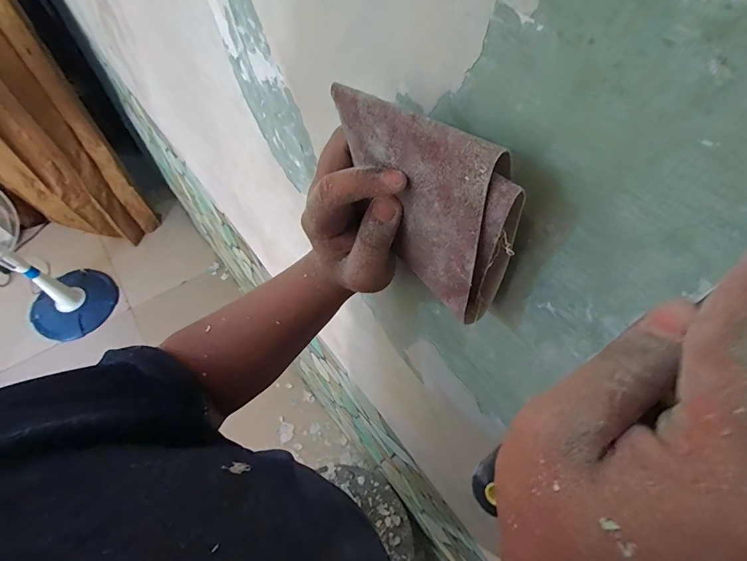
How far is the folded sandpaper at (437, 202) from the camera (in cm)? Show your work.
Endpoints: (358, 89), (471, 324)
Actual span: about 14.2 cm
Apparent span = sqrt((471 - 358)^2 + (324 - 89)^2) = 261 px
Focal length: about 390 px
Distance = focal length * actual span / apparent span = 390 * 14.2 / 261 = 21.2 cm
